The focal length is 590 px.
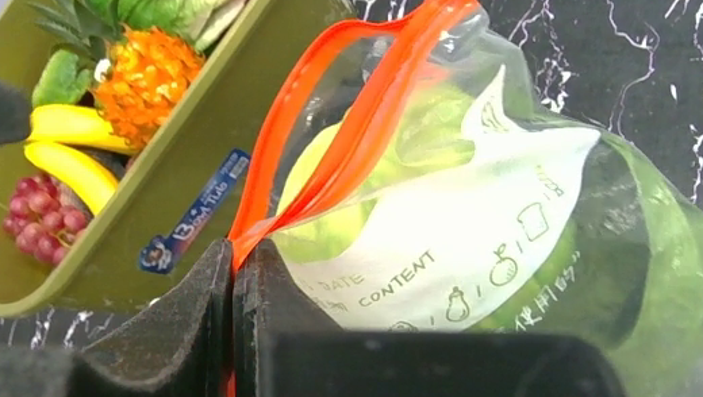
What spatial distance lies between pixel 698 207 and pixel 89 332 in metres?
0.523

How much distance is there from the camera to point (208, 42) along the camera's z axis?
497 millimetres

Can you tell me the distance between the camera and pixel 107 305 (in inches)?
17.45

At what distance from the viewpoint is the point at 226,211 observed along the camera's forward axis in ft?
1.554

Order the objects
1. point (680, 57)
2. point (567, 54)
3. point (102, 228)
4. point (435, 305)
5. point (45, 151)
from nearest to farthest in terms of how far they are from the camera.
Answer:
1. point (435, 305)
2. point (102, 228)
3. point (680, 57)
4. point (567, 54)
5. point (45, 151)

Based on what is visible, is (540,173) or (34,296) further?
(34,296)

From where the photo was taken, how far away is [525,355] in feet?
0.118

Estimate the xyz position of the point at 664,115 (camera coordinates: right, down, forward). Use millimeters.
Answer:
(202, -55, 410)

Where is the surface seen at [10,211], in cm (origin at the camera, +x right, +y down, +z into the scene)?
(-29.4, 1.2, 47.0)

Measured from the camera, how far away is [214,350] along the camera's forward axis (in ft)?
0.334

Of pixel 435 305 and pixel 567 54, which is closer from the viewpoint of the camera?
pixel 435 305

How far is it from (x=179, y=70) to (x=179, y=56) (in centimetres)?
1.9

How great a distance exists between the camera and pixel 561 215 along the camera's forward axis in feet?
0.514

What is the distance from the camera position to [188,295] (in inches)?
4.04

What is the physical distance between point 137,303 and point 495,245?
0.385m

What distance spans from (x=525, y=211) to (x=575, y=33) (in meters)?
0.342

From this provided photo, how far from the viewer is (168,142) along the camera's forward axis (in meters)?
0.366

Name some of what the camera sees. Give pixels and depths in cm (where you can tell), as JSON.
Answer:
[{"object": "olive tub", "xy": [237, 83], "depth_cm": 39.1}, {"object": "orange zipper", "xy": [345, 137]}]
